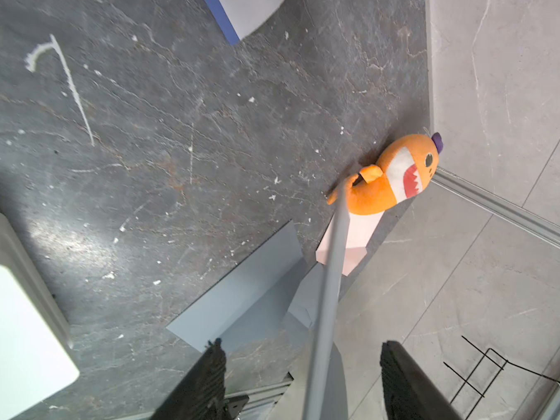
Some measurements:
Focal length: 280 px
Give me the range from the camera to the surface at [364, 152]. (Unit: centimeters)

The surface at [364, 152] sits about 47.7cm away.

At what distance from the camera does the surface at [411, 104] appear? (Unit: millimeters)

The depth is 501mm.

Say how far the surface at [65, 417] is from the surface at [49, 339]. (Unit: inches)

Best guess: 7.8in.

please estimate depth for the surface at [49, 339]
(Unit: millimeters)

224mm from the camera.

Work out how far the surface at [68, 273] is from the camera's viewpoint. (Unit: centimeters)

Maybe 26.5cm.

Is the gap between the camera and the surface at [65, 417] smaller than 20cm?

No.

